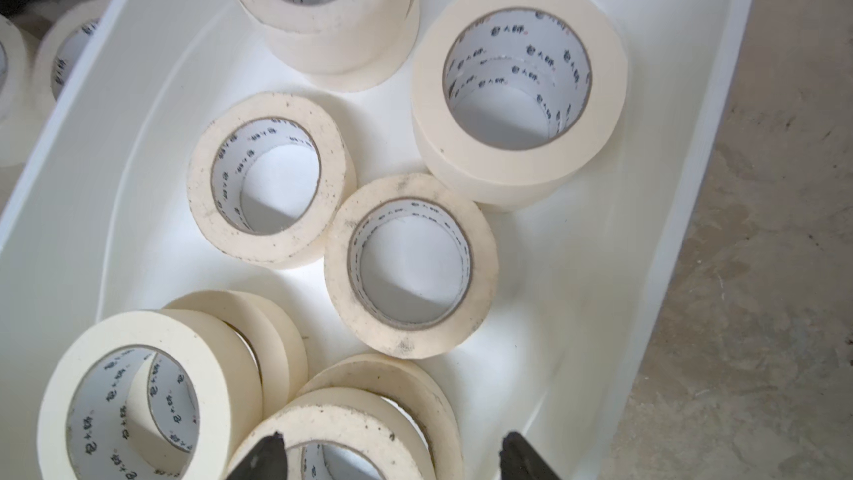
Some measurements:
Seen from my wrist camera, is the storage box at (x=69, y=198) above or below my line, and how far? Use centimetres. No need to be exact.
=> 3 centimeters up
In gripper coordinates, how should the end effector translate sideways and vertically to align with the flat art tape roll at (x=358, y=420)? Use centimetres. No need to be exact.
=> 2 centimeters left, then 5 centimeters down
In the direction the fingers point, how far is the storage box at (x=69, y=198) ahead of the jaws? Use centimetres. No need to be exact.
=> Around 14 centimeters
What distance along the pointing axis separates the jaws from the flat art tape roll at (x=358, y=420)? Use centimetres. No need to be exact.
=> Around 6 centimeters
